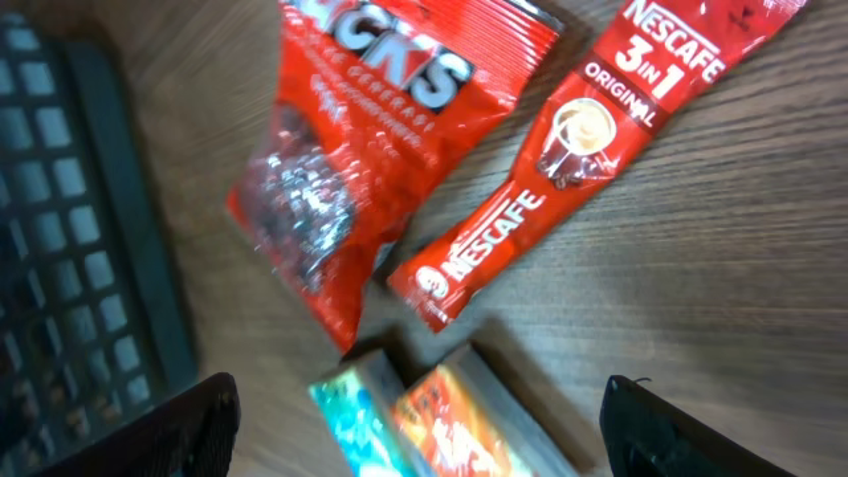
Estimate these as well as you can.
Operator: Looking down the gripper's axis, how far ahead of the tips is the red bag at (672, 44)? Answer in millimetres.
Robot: 54 millimetres
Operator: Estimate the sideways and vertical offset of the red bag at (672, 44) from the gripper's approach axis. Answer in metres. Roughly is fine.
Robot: 0.07 metres to the right, then 0.07 metres up
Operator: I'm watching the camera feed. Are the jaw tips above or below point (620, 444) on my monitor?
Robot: above
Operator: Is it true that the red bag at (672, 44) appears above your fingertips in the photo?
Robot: yes
